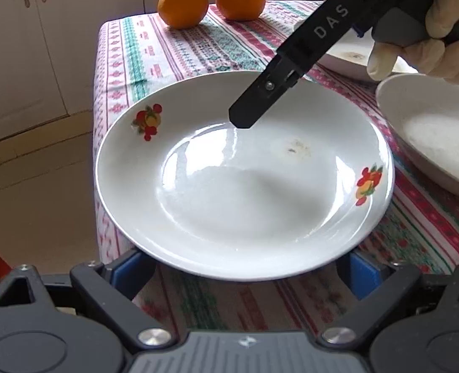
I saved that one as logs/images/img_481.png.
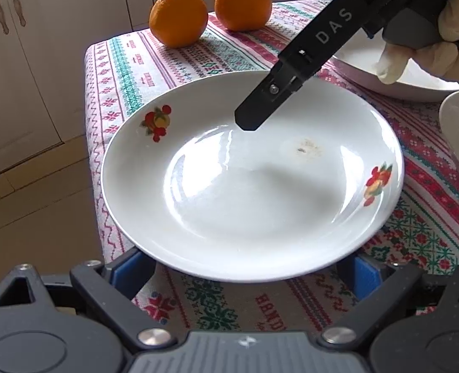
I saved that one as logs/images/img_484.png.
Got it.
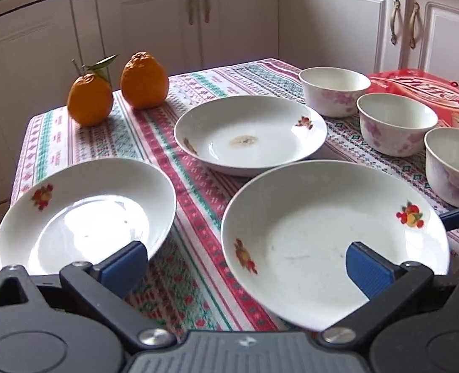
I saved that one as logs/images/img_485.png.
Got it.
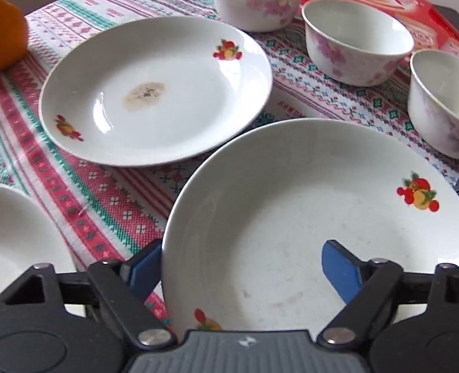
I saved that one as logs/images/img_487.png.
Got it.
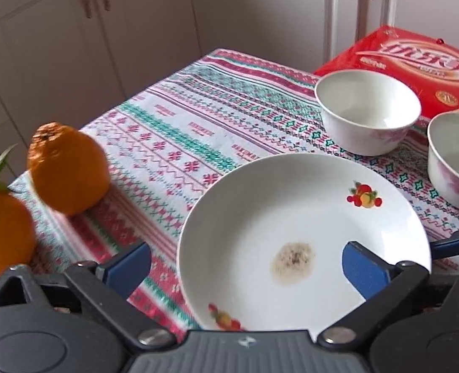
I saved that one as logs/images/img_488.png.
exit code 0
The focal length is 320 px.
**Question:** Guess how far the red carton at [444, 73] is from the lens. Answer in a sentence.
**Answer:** The distance between the lens and the red carton at [444, 73] is 416 mm.

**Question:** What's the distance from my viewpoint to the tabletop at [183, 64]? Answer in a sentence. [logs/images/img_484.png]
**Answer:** The image puts the tabletop at [183, 64] at a depth of 341 mm.

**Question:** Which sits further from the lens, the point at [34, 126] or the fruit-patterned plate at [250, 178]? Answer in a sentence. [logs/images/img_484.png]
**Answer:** Checking the fruit-patterned plate at [250, 178] against the point at [34, 126], the farther from the camera turns out to be the point at [34, 126].

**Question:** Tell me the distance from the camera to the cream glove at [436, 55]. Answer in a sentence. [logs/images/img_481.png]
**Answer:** The cream glove at [436, 55] has a depth from the camera of 153 mm.

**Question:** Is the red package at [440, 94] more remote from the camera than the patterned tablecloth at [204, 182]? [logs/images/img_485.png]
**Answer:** Yes

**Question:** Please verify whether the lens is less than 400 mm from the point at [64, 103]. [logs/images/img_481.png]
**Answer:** No

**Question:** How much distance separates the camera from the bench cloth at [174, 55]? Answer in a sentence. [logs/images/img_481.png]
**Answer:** Looking through the camera, the bench cloth at [174, 55] is about 358 mm away.

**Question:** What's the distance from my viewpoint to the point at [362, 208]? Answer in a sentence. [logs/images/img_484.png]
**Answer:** The camera is separated from the point at [362, 208] by 149 mm.

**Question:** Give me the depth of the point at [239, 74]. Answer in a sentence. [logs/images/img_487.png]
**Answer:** The point at [239, 74] lies at roughly 247 mm from the camera.

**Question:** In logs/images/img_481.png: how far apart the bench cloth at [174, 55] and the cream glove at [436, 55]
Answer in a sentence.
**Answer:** As the crow flies, the bench cloth at [174, 55] to the cream glove at [436, 55] is 295 mm.

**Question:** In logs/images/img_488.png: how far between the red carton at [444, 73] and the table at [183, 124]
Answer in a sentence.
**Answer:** The vector from the red carton at [444, 73] to the table at [183, 124] has a length of 438 mm.

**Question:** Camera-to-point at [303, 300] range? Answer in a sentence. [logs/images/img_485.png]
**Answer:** The distance between the lens and the point at [303, 300] is 207 mm.

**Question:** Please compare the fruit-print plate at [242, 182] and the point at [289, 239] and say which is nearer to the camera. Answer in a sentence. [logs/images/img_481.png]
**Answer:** Out of the fruit-print plate at [242, 182] and the point at [289, 239], closest to the camera is the point at [289, 239].

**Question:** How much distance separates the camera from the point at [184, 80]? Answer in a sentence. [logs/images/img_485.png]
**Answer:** Judging by eye, the point at [184, 80] is 596 mm from the camera.

